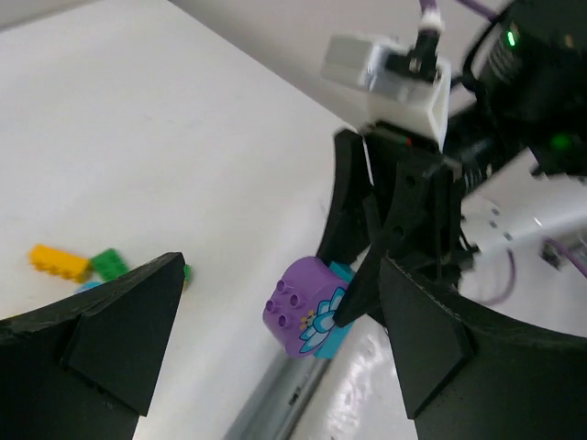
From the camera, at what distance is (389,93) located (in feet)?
0.644

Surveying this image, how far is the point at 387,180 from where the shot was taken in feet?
0.756

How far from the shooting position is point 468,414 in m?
0.074

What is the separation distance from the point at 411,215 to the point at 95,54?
2.243 ft

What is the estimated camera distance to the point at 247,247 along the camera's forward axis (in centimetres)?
53.9

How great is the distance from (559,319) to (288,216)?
1.743 ft

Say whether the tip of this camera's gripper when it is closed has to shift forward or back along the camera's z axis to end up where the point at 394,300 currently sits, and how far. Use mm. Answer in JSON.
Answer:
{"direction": "back", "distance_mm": 24}

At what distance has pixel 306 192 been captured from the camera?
62.7 cm

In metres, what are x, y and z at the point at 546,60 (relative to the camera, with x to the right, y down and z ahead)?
(0.135, -0.087, 0.190)

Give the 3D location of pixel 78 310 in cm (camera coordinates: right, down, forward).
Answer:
(-5.2, 2.1, 8.6)

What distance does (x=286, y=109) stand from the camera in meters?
0.720

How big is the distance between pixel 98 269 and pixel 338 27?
590 millimetres

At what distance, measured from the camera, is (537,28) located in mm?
189

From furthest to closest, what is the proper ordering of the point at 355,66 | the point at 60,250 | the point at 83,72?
the point at 83,72 > the point at 60,250 > the point at 355,66

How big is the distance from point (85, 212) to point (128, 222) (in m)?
0.058

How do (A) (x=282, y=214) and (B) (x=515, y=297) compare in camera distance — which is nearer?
(A) (x=282, y=214)

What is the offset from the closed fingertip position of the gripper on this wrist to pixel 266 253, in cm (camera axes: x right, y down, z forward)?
(-3.5, 2.9, 39.4)

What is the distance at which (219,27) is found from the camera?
32.20 inches

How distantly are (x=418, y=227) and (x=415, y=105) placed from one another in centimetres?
7.3

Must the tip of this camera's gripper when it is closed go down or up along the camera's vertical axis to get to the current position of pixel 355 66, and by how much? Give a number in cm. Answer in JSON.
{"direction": "up", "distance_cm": 10.0}

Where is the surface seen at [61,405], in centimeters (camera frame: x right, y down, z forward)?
(-4.8, 3.8, 7.4)

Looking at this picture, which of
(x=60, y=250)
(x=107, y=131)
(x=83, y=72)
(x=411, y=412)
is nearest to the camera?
(x=411, y=412)

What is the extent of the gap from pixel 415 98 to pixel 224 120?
1.692ft

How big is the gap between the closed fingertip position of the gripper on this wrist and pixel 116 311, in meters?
0.069

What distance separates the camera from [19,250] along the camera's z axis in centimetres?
44.3

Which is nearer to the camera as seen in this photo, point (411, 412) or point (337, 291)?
point (411, 412)

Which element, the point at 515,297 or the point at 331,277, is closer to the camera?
the point at 331,277
